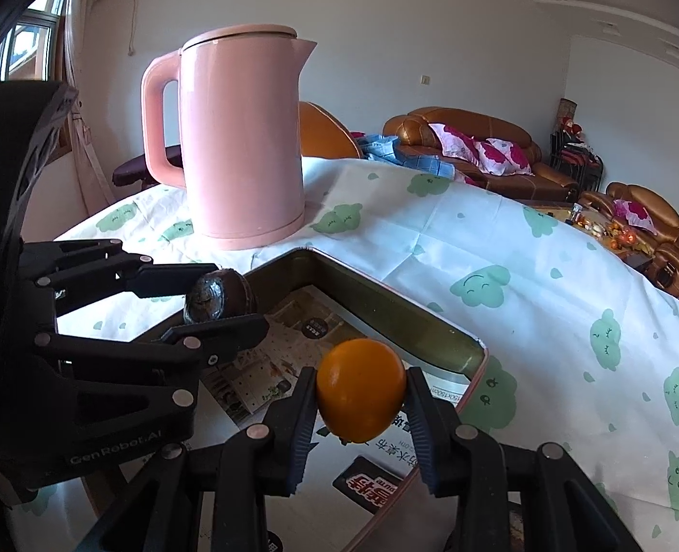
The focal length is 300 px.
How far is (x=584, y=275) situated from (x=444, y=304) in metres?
0.163

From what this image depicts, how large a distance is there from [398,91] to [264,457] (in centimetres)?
286.3

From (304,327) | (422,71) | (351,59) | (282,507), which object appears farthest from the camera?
(422,71)

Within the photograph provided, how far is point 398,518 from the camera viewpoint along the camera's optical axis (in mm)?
106

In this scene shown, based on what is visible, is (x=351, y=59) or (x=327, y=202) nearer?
(x=327, y=202)

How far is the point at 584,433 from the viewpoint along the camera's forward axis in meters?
0.128

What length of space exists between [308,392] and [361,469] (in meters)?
0.067

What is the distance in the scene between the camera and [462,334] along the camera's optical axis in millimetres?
151

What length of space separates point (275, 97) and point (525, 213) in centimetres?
28.1

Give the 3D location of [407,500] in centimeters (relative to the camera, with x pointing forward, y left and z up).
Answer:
(11.4, -3.3, -11.3)

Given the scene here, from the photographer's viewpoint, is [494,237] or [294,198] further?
[294,198]

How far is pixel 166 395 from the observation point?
2.89 inches

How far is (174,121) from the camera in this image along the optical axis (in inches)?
70.97

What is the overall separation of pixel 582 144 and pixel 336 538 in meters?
4.272

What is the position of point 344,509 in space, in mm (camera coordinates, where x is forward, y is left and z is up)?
(109, 0, -111)

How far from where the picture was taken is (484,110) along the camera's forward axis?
8.553 feet

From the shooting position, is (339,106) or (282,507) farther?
(339,106)

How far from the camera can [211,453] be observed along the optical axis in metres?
0.070

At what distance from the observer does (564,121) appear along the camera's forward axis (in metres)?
2.685

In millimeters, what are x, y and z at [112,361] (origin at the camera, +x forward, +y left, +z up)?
(73, 76, -26)

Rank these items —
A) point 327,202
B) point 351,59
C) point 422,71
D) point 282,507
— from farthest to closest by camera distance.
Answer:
point 422,71 > point 351,59 > point 327,202 > point 282,507

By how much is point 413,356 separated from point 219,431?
0.133 meters

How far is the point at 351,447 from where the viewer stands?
139mm
